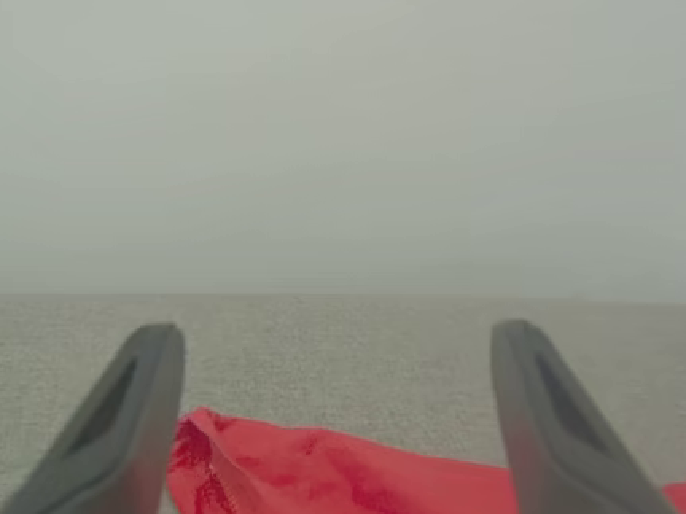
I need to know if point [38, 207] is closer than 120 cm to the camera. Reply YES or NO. YES
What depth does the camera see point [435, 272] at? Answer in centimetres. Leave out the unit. 71.9
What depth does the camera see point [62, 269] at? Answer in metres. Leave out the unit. 0.657
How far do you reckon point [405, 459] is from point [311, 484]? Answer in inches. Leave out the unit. 1.6
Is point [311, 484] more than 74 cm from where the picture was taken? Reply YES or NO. NO
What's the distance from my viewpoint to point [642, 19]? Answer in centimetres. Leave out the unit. 65.2
